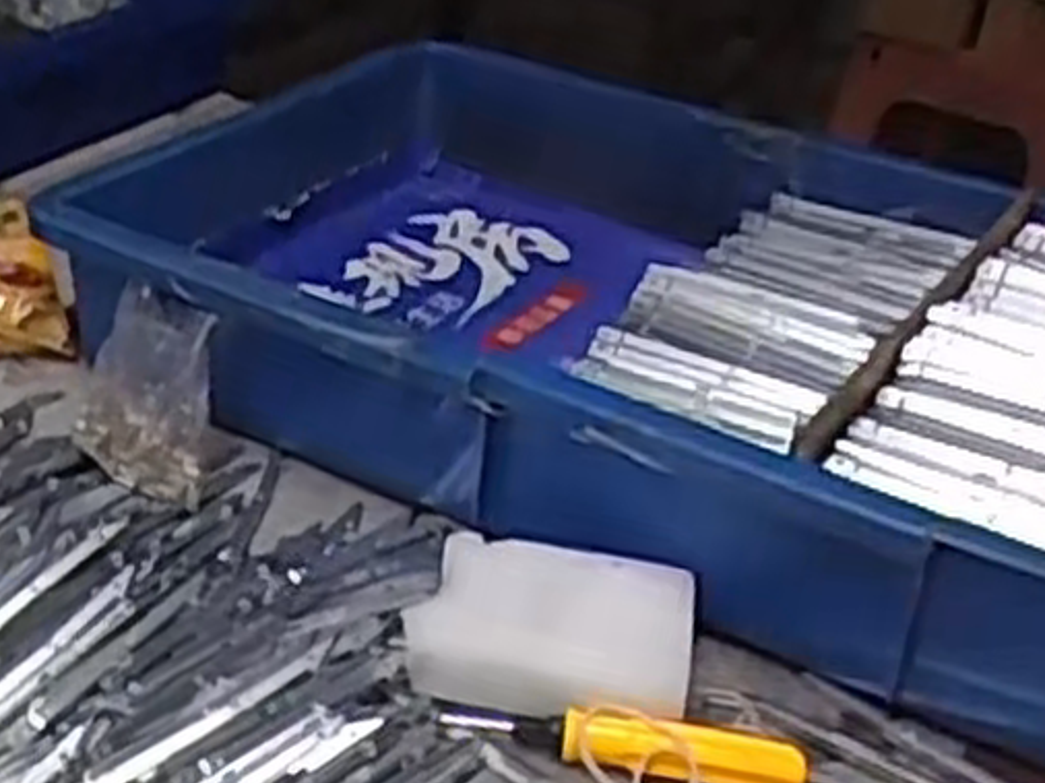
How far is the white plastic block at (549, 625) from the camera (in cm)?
49.2
